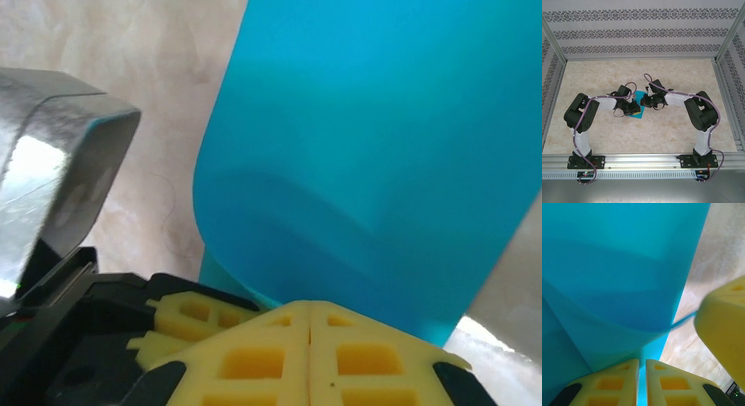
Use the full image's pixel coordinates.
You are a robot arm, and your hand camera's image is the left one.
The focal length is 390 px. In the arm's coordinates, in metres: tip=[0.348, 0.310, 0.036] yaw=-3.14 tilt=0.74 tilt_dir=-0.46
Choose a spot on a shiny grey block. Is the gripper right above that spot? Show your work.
Shiny grey block: at (53, 159)
Spot straight below the gripper: (366, 285)
Gap right in the image ≈ -0.028 m
Gap up in the image ≈ 0.040 m
Image right, in the arm's axes = (cos(yaw), sin(yaw)) = (cos(-3.14), sin(-3.14)) = (-1.000, -0.002)
Image up, in the arm's axes = (-sin(yaw), cos(yaw)) = (0.002, -1.000)
Move = gap right × image right + gap up × image up = -0.028 × (-1.000, -0.002) + 0.040 × (0.002, -1.000) = (0.028, -0.040) m
Goal = tip + move = (0.348, 0.310) + (0.028, -0.040) = (0.376, 0.270) m
Distance to move = √(0.028² + (-0.040)²) = 0.049 m
Lined up (within 0.02 m)? 0.049 ≥ 0.02, so no
